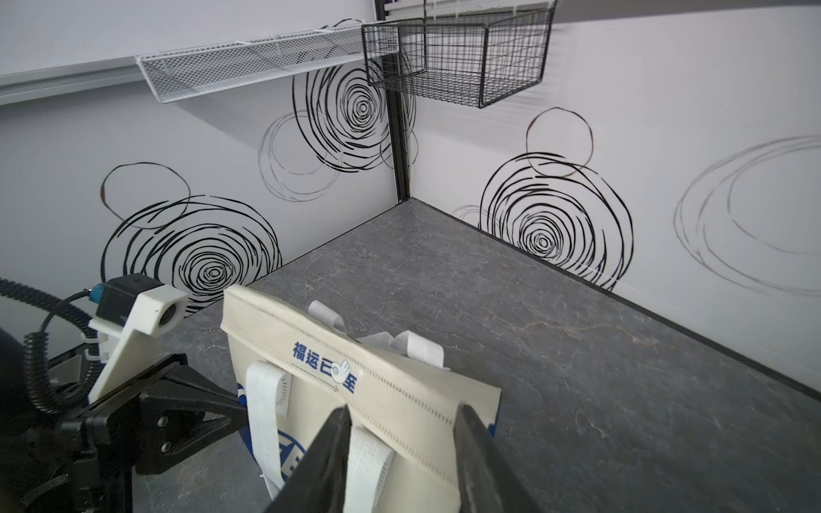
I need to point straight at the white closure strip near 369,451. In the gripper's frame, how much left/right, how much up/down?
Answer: Left: 0.018 metres, down: 0.066 metres.
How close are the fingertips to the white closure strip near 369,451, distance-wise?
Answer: About 0.074 metres.
